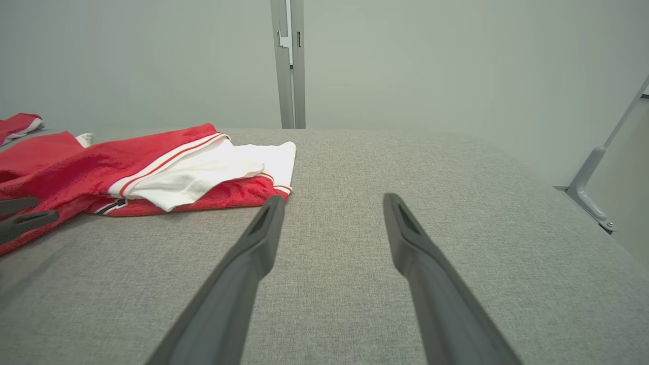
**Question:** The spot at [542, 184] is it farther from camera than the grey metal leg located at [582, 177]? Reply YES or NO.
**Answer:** NO

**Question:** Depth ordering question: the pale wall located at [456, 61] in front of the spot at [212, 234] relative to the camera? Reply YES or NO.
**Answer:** NO

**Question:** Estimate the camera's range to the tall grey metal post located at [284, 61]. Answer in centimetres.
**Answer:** approximately 67.1 centimeters

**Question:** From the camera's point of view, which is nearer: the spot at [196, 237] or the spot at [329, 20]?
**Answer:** the spot at [196, 237]

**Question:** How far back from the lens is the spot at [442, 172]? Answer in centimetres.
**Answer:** approximately 34.8 centimeters

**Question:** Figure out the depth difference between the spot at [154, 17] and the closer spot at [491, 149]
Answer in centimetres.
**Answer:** approximately 17.8 centimeters

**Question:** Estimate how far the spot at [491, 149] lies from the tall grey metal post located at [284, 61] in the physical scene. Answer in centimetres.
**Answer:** approximately 53.6 centimeters

